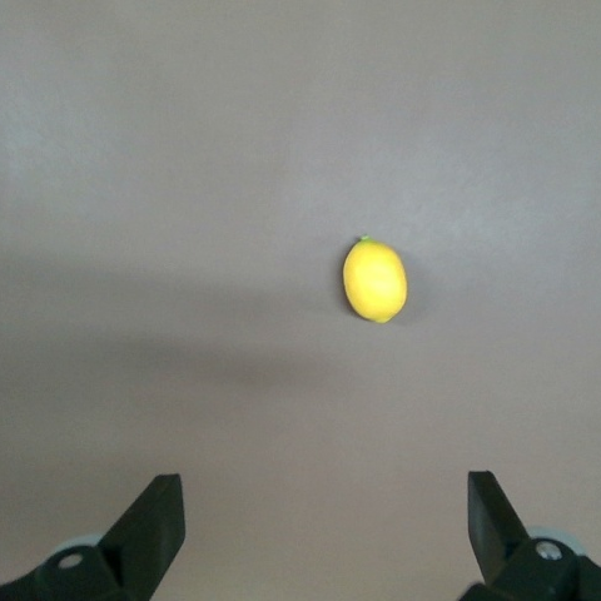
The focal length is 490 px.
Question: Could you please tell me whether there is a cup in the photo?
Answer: No, there is no cup in the photo.

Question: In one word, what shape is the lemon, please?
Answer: Oval

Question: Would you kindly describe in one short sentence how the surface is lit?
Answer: The surface is softly and unevenly lit, with a broad dim shadow on the left side.

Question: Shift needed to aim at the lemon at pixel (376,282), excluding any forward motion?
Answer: right by 1.2 in / up by 1.7 in

